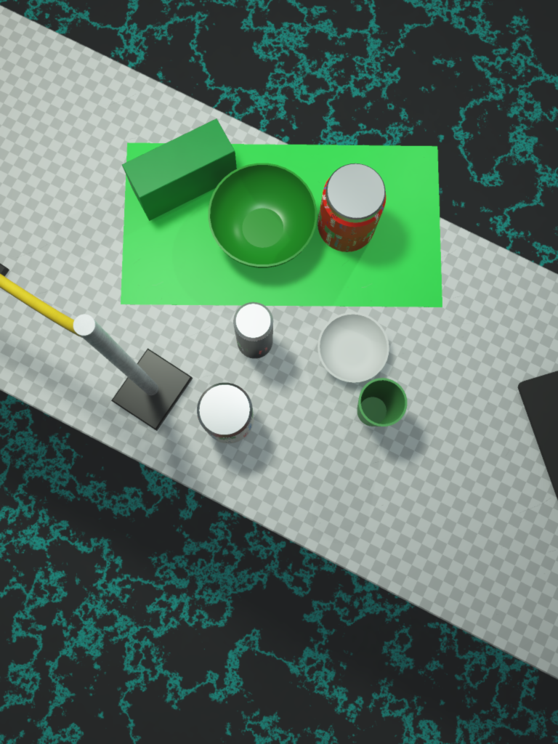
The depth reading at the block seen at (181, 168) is 106.8 centimeters.
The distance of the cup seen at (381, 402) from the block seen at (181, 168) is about 44.4 centimeters.
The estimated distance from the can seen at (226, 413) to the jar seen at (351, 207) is 32.5 centimeters.
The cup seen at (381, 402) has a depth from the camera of 110.4 centimeters.
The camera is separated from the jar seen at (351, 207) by 101.8 centimeters.
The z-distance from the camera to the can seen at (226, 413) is 99.2 centimeters.
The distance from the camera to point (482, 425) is 110.5 centimeters.
